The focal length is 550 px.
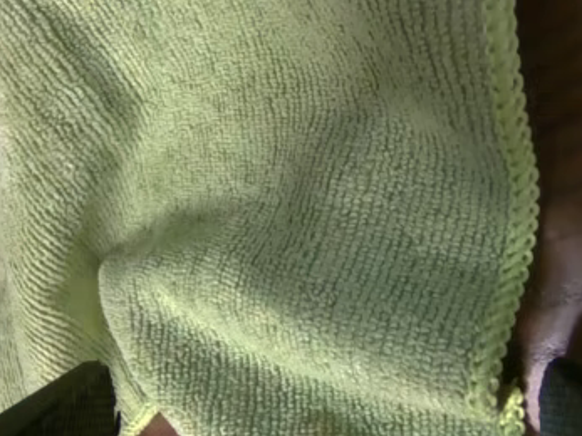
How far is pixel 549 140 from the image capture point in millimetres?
89

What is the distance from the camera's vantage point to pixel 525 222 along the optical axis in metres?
0.09

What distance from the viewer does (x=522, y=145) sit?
0.08m

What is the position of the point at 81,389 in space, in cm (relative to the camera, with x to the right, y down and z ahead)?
(-3.3, 2.7, 8.7)

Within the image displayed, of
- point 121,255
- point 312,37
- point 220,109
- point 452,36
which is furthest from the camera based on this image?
point 121,255

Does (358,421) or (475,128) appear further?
(358,421)

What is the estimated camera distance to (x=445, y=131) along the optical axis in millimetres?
94

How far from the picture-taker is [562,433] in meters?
0.08

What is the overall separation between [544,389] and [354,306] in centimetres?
3.5

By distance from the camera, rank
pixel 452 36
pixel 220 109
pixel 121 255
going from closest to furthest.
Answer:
pixel 452 36
pixel 220 109
pixel 121 255

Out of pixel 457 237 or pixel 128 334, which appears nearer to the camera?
pixel 457 237

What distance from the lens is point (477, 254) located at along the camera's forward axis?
9.4 centimetres

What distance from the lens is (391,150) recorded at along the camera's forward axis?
0.10m

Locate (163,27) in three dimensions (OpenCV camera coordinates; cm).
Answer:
(-3.0, -4.5, 12.9)

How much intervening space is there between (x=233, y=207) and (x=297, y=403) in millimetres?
47

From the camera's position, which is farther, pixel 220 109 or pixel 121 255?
pixel 121 255

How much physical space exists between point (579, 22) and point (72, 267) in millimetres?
146

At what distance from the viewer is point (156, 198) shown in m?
0.15

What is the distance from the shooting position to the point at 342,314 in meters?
0.10

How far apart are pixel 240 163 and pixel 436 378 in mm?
68

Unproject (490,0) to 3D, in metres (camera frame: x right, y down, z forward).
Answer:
(0.029, -0.032, 0.076)

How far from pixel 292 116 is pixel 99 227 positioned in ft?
0.25
